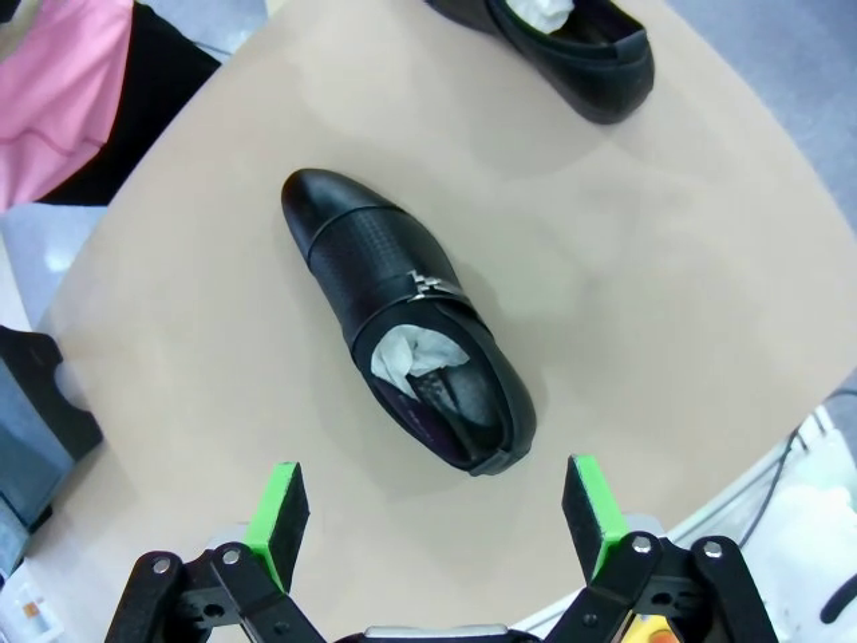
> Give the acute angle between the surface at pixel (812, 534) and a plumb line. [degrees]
7
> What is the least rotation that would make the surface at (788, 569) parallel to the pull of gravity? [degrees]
6
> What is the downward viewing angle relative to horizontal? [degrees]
76
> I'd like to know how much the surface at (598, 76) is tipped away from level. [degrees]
75
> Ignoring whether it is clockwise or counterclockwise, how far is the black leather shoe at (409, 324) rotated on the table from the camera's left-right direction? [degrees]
52
